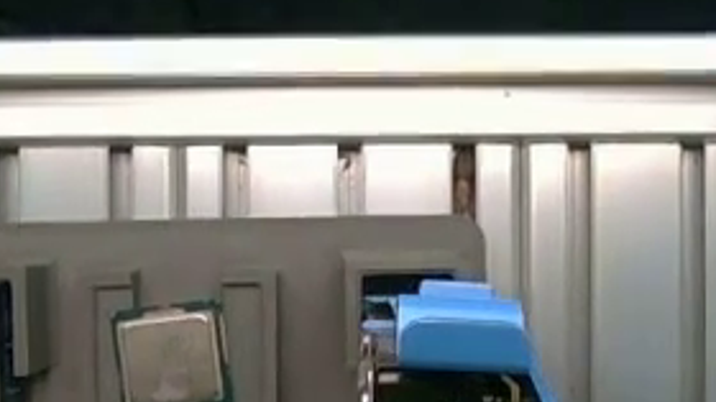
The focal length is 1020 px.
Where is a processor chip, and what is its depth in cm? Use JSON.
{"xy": [170, 349], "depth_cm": 33.2}
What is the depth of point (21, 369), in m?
0.321
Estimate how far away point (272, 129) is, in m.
0.353
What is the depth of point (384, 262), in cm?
32.5
